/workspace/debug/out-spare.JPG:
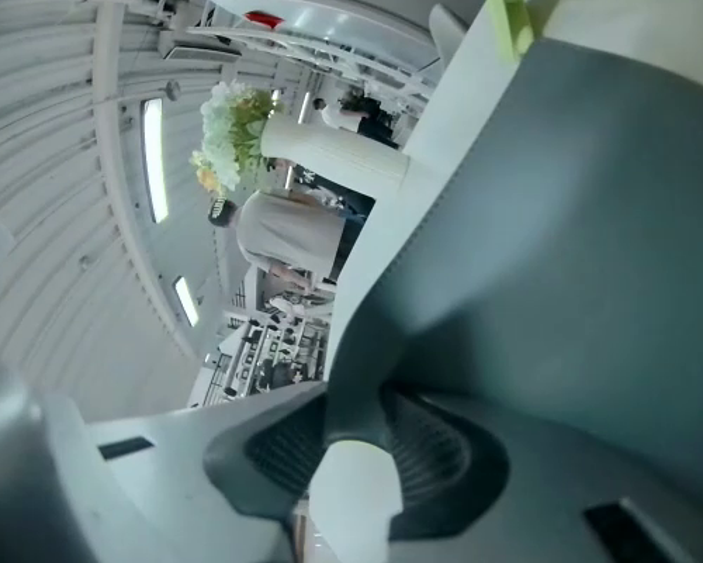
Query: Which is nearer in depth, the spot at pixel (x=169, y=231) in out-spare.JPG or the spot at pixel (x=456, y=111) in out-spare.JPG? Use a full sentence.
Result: In the comparison between the spot at pixel (x=169, y=231) in out-spare.JPG and the spot at pixel (x=456, y=111) in out-spare.JPG, the closer to the camera is the spot at pixel (x=456, y=111) in out-spare.JPG.
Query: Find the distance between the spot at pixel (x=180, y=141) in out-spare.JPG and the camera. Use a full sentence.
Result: The spot at pixel (x=180, y=141) in out-spare.JPG appears at a camera distance of 76.8 inches.
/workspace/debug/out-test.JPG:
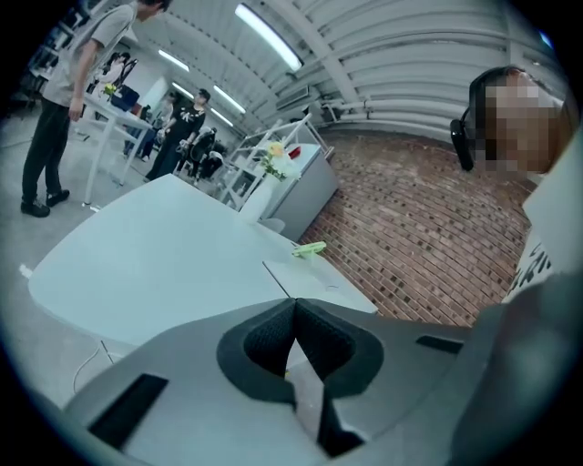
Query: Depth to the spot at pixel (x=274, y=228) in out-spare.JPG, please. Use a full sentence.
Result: The camera sees the spot at pixel (x=274, y=228) in out-spare.JPG at a depth of 44.9 inches.
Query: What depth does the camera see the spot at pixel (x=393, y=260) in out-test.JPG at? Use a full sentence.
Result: The spot at pixel (x=393, y=260) in out-test.JPG sits 38.0 inches from the camera.
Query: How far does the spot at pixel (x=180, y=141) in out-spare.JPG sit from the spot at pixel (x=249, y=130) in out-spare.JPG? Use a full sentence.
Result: The vector from the spot at pixel (x=249, y=130) in out-spare.JPG to the spot at pixel (x=180, y=141) in out-spare.JPG has a length of 118.4 inches.
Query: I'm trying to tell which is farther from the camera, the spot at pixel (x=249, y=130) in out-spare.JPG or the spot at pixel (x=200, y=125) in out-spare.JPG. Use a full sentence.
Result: Out of the spot at pixel (x=249, y=130) in out-spare.JPG and the spot at pixel (x=200, y=125) in out-spare.JPG, the one further from the camera is the spot at pixel (x=200, y=125) in out-spare.JPG.
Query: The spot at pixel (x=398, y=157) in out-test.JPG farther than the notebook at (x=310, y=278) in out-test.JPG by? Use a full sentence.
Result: The spot at pixel (x=398, y=157) in out-test.JPG is farther from the camera than the notebook at (x=310, y=278) in out-test.JPG by 28.0 inches.
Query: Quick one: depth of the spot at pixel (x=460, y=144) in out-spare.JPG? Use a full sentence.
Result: Along the camera's viewing axis, the spot at pixel (x=460, y=144) in out-spare.JPG is 7.1 inches out.
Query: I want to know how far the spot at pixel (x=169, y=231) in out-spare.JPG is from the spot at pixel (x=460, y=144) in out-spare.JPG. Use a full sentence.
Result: The 3D distance between the spot at pixel (x=169, y=231) in out-spare.JPG and the spot at pixel (x=460, y=144) in out-spare.JPG comes to 138.9 inches.
